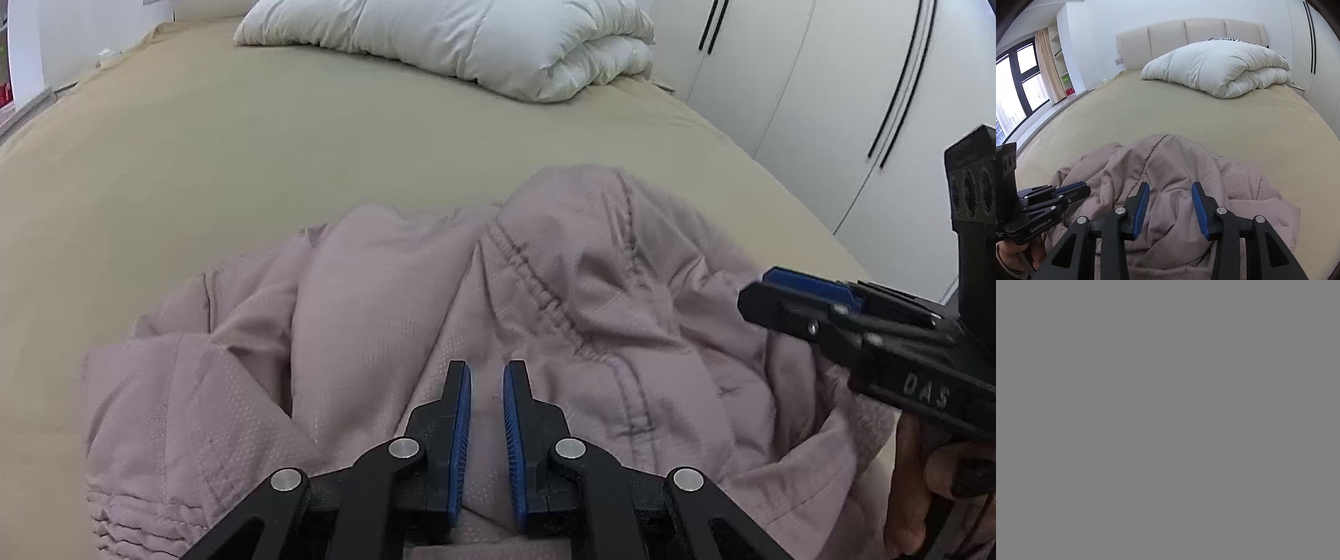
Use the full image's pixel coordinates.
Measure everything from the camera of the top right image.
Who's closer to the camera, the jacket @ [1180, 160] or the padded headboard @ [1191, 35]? The jacket.
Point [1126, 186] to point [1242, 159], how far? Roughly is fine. 23 centimetres.
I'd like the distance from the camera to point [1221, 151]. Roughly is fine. 28 centimetres.
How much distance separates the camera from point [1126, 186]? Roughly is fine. 17 centimetres.
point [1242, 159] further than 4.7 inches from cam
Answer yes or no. Yes.
